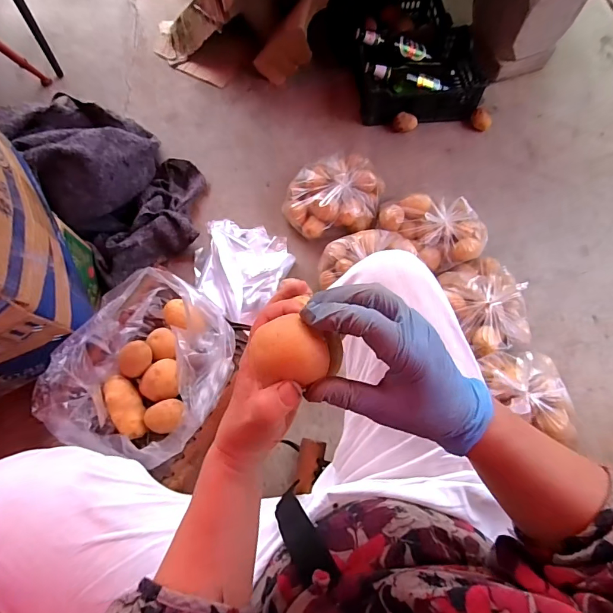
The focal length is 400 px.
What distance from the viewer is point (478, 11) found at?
1157 millimetres

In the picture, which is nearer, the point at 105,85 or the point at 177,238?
the point at 177,238

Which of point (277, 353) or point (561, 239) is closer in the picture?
point (277, 353)

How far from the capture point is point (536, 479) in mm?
292

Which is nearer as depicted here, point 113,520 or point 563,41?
point 113,520

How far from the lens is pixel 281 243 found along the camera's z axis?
41.25 inches

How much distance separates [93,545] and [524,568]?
0.37 meters

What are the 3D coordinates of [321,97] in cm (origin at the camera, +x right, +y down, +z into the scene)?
(4.8, -64.5, 122.3)

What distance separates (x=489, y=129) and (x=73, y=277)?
1.11 m

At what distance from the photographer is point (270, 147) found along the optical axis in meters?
1.17

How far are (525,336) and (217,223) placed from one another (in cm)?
73.8

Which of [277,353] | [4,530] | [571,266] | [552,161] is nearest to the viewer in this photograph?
[277,353]

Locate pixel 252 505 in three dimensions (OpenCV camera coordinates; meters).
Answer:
(-0.044, 0.162, 0.329)

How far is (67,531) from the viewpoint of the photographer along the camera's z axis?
38.2cm

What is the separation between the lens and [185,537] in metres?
0.31

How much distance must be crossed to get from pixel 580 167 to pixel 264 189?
2.793 ft

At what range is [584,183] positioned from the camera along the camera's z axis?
1036 mm

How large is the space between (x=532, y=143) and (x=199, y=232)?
37.19 inches

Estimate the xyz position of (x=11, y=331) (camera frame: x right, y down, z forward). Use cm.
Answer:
(-36.7, 3.0, 50.4)

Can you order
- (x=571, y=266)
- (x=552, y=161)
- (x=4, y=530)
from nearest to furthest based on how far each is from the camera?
1. (x=4, y=530)
2. (x=571, y=266)
3. (x=552, y=161)

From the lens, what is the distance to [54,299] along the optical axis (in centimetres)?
55.4

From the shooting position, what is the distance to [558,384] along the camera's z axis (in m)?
0.80

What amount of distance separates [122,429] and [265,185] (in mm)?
746
